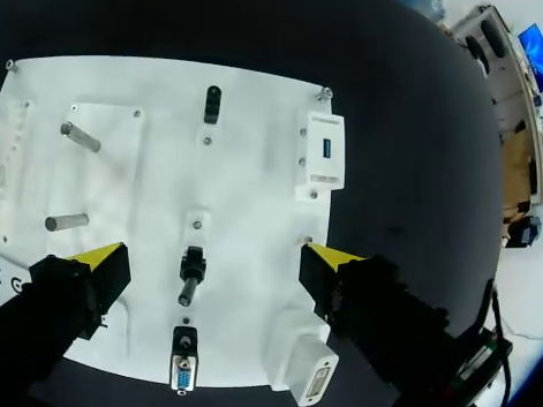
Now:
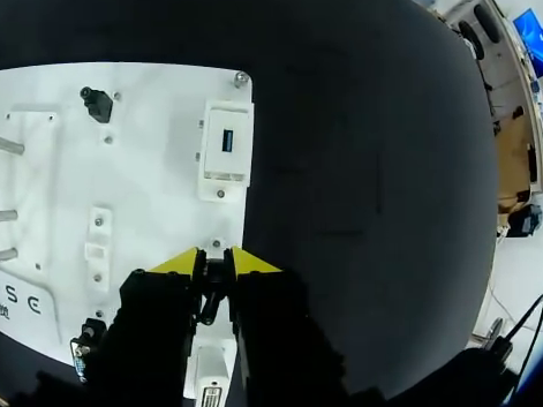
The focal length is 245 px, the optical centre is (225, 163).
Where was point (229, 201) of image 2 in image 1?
[320, 201]
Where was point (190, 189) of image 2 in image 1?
[287, 191]
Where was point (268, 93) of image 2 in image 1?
[341, 108]
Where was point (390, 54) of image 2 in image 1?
[424, 77]
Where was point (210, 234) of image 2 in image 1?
[301, 233]
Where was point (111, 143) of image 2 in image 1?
[209, 144]
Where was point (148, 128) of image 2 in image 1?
[246, 132]
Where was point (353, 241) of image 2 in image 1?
[402, 236]
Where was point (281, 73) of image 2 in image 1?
[350, 90]
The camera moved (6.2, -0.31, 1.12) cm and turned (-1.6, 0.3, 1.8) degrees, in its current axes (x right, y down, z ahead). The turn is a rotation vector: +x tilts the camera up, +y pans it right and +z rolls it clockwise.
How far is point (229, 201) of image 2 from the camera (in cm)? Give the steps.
In image 1: (320, 201)
Lens distortion: too large to triangulate
Depth by eye ≈ 14.7 cm
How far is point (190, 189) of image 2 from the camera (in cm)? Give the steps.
In image 1: (287, 191)
Lens distortion: small
Corrected for the turn = (287, 191) rotated by (1.6, -0.3, -1.8) degrees = (286, 182)
Parallax in x = 286 - 190 = 96 px
Pixels from centre = 286 - 225 = 61 px
Depth = (focal length · move right - pixels from centre · move ahead) / parallax = (245 · 6.2 - 61 · 1.12) / 96 = (1519 - 68.32) / 96 = 1450.68 / 96 = 15.1 cm
